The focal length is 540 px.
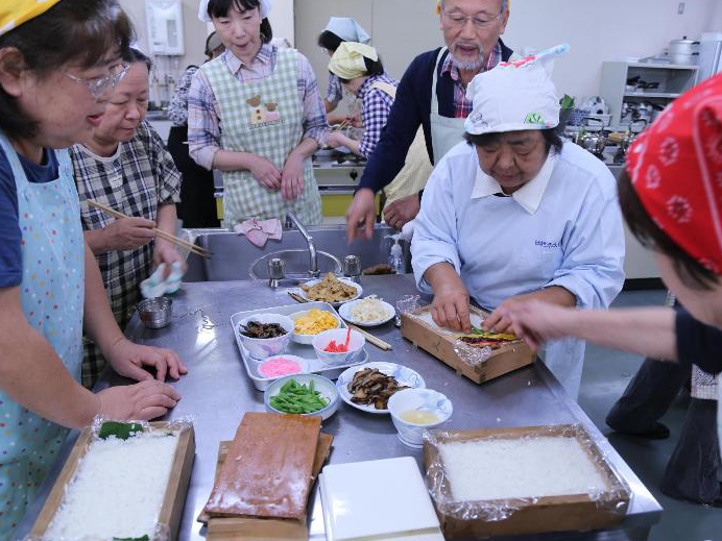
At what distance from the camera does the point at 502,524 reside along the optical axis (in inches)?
38.0

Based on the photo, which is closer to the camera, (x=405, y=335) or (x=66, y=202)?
(x=66, y=202)

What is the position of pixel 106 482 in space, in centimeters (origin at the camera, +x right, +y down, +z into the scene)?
(-47, 39, 101)

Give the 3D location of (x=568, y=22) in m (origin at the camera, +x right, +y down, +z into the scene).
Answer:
(2.79, -3.35, 7.35)

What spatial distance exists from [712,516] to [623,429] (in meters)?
0.62

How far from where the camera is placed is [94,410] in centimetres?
118

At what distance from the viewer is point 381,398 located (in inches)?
52.4

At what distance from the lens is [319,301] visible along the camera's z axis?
1.86 metres

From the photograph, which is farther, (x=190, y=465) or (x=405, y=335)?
(x=405, y=335)

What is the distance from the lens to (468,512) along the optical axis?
944mm

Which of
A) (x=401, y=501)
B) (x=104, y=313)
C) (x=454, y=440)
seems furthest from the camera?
(x=104, y=313)

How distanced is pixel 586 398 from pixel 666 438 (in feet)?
1.58

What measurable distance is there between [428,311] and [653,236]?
995 mm

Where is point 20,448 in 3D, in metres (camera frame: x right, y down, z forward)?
(-0.74, 0.39, 1.19)

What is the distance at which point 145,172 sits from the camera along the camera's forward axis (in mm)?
2075

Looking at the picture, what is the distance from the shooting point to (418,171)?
11.6ft

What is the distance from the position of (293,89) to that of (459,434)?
2290 millimetres

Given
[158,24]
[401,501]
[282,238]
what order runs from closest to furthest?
[401,501] → [282,238] → [158,24]

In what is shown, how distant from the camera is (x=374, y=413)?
131 cm

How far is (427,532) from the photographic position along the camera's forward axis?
35.5 inches

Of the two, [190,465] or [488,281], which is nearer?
[190,465]

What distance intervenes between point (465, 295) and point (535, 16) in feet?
22.6

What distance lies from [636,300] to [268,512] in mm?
4721
